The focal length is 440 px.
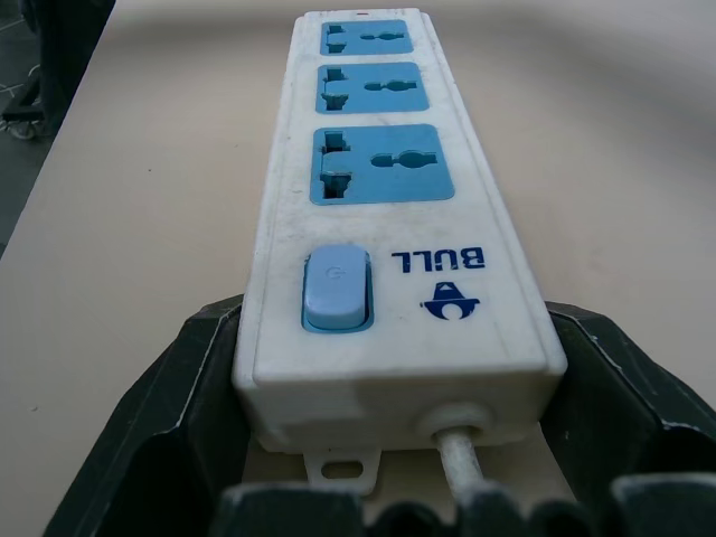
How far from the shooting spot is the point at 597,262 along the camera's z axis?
0.442 feet

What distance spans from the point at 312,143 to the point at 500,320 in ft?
0.218

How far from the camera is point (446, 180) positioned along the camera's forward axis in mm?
101

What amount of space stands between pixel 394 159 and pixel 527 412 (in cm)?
6.4

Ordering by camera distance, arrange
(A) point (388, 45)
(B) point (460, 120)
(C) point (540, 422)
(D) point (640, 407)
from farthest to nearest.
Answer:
(A) point (388, 45) > (B) point (460, 120) > (C) point (540, 422) > (D) point (640, 407)

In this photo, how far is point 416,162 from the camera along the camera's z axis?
11.3 cm

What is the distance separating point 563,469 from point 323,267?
2.12 inches

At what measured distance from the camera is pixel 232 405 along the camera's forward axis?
0.239 feet

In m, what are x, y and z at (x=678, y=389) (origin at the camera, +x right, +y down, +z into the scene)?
(0.046, 0.017, 0.062)

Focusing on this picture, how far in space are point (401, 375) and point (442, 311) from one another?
14 millimetres

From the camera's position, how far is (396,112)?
12.5cm

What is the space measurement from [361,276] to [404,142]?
0.050 m

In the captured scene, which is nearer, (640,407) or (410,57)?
(640,407)

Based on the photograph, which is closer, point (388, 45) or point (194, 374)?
point (194, 374)

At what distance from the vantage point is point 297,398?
0.240ft

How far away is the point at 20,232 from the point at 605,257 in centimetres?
18.4

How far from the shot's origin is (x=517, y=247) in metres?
0.085

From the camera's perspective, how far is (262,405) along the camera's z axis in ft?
0.243

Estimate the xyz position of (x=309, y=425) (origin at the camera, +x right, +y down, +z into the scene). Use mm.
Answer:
(-8, 28, 79)

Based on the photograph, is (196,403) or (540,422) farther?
(540,422)

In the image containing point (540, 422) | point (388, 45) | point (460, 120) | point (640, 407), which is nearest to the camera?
point (640, 407)

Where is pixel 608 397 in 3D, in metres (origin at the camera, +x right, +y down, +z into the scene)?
(0.038, 0.019, 0.065)

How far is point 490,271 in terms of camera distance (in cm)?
8.2
